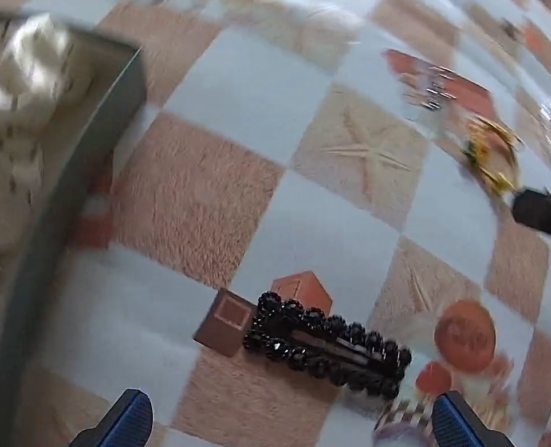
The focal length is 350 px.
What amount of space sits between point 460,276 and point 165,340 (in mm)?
158

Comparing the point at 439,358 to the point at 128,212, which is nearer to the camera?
the point at 128,212

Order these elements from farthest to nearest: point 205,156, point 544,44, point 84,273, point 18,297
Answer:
1. point 544,44
2. point 205,156
3. point 84,273
4. point 18,297

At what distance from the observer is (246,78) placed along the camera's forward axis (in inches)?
6.73

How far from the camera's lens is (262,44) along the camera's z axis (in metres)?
0.18

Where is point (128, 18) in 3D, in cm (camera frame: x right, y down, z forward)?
(-8.2, -12.0, 16.3)

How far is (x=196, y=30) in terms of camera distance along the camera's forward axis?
17.1 cm

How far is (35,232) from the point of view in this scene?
0.10m

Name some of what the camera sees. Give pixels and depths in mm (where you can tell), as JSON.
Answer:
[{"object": "worktop", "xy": [231, 143], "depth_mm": 162}, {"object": "white dotted scrunchie", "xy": [12, 74]}]

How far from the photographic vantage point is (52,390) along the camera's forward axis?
0.395 ft

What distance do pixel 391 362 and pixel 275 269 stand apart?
0.07 metres

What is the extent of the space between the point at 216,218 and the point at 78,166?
6.4 centimetres

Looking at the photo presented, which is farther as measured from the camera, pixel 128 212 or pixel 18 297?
pixel 128 212

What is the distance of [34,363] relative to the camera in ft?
0.40

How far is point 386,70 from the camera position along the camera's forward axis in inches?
7.66

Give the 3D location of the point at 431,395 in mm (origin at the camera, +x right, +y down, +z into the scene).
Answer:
(85, 91, 161)

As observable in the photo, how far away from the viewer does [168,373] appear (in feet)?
0.44

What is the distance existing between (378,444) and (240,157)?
0.16 m
